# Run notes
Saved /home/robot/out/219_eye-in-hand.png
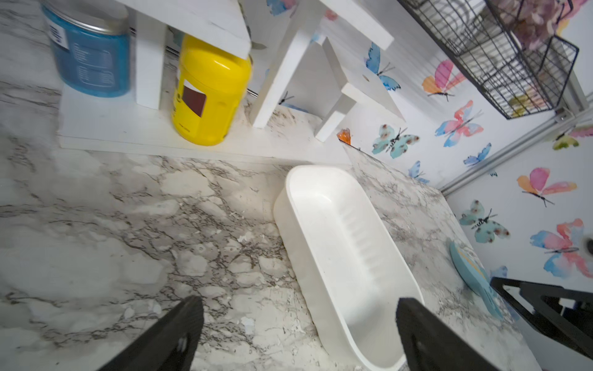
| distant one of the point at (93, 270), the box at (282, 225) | The box at (282, 225) |
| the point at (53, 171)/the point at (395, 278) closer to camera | The point at (53, 171) |
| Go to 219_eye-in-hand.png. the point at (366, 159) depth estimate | 58 cm |
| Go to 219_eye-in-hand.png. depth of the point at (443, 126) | 59 cm |
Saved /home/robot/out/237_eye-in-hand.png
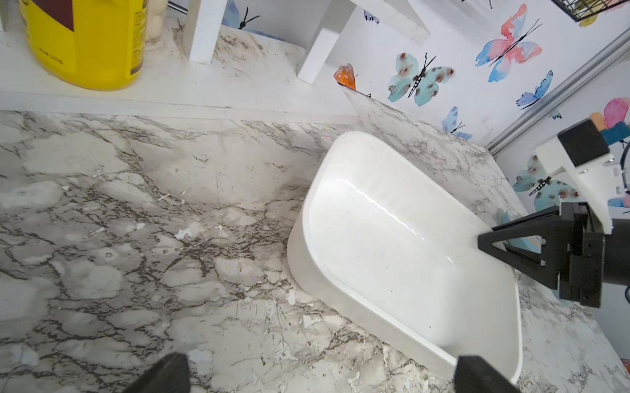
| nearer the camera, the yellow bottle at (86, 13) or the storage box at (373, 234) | The yellow bottle |
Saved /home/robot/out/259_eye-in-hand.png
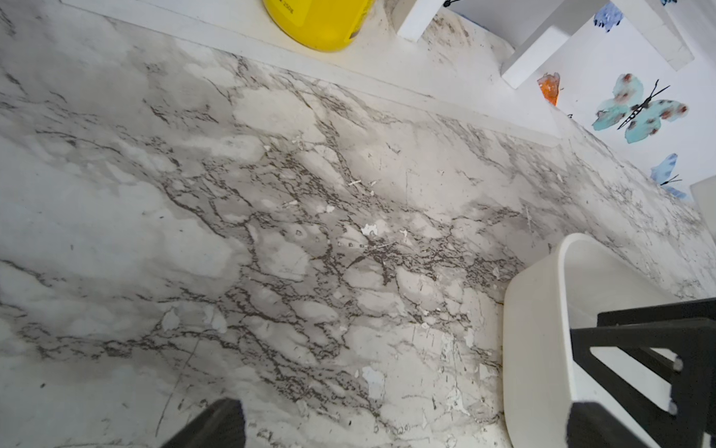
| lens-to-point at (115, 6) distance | 21 cm |
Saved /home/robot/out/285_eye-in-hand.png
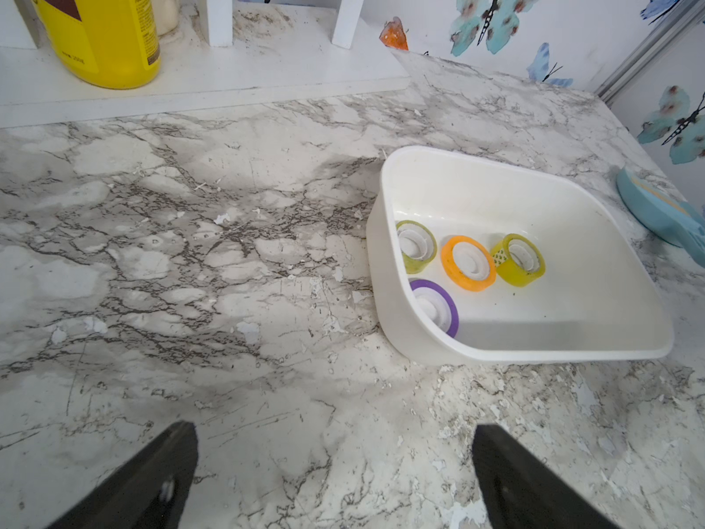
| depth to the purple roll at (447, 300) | 25 cm |
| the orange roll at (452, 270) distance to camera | 27 cm |
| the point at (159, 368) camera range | 17 cm |
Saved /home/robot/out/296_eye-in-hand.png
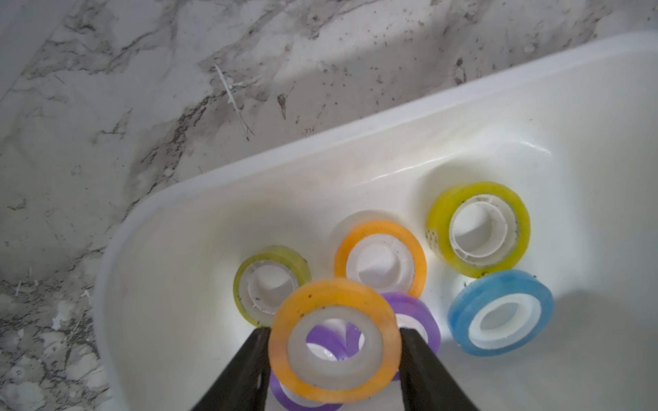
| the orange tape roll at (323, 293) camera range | 8 cm |
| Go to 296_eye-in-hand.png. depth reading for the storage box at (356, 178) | 14 cm |
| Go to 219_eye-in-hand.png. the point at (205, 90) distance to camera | 22 cm |
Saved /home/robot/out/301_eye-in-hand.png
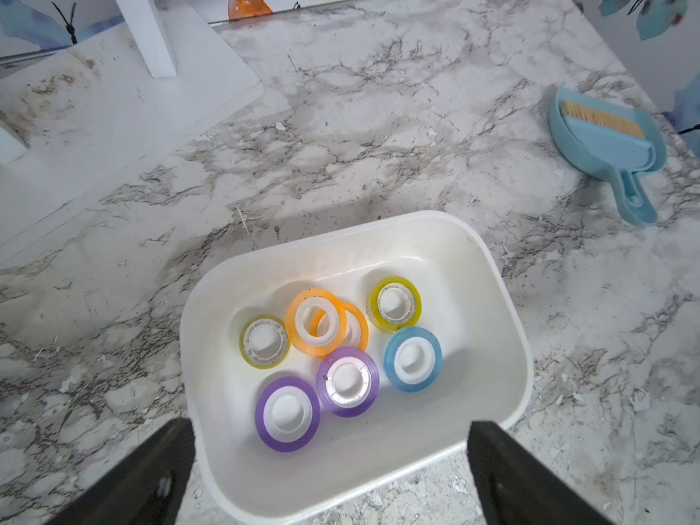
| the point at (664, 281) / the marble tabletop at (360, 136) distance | 38 cm |
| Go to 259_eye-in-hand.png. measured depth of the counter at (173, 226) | 19 cm |
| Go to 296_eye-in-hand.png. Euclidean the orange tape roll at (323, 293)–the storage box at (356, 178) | 8 cm |
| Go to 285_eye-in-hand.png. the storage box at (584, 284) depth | 30 cm |
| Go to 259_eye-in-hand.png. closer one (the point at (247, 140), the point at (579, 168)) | The point at (247, 140) |
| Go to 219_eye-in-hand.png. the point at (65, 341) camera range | 15 cm |
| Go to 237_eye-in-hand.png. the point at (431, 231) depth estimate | 34 cm |
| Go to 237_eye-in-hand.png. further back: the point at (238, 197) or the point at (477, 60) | The point at (477, 60) |
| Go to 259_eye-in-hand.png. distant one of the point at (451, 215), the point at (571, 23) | The point at (571, 23) |
